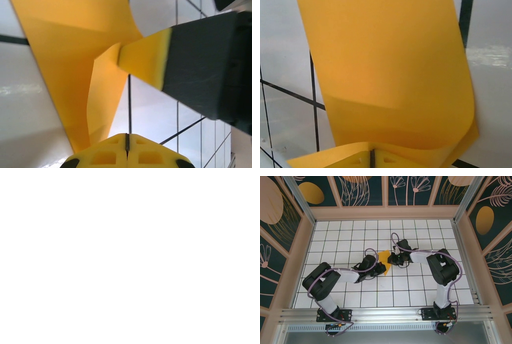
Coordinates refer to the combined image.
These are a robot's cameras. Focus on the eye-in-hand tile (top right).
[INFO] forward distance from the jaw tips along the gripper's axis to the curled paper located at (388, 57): 2.4 cm
